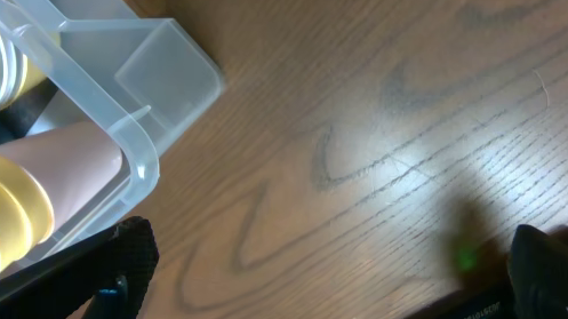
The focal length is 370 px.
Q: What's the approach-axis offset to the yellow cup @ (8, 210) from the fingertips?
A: 97 millimeters.
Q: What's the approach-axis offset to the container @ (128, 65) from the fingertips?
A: 217 millimeters.
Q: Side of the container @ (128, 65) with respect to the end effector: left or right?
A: Left.
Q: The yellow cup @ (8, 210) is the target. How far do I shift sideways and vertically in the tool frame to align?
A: Left by 185 millimeters, down by 67 millimeters.
